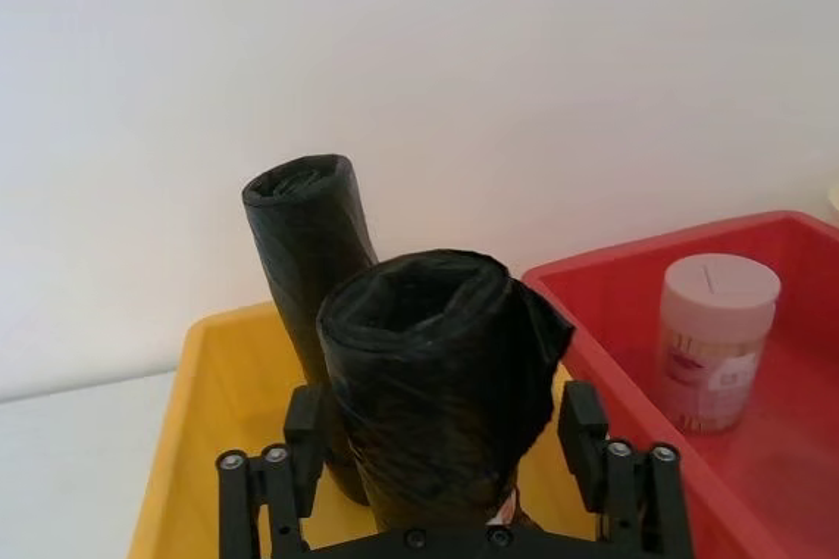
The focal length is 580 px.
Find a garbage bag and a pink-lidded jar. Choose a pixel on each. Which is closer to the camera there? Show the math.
Garbage bag: at (444, 352), depth ~ 11.7 cm
Pink-lidded jar: at (717, 297), depth ~ 26.6 cm
Compare the depths: 11.7 < 26.6
Closer: garbage bag
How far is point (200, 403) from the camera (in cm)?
29.1
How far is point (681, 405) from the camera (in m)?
0.302
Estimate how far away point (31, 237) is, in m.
0.335
